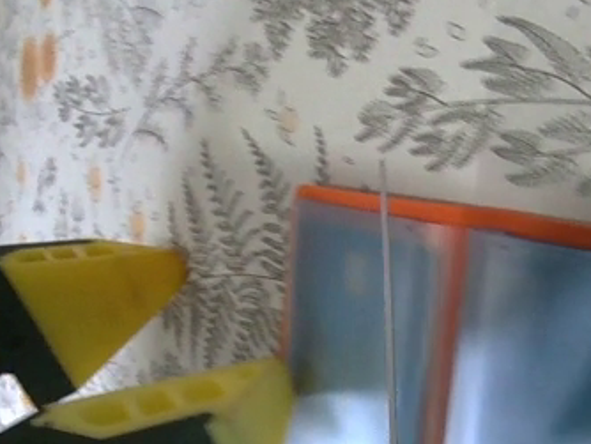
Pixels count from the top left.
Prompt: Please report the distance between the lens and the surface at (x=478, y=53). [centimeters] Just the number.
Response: 15.8

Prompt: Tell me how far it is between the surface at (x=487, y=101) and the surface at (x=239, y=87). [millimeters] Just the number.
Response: 113

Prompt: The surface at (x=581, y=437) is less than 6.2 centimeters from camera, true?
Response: Nope

